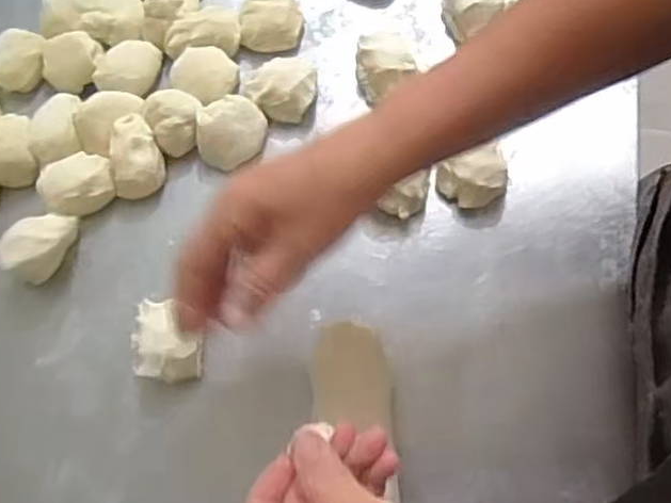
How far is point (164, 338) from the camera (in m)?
0.469
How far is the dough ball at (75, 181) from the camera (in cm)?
53.5
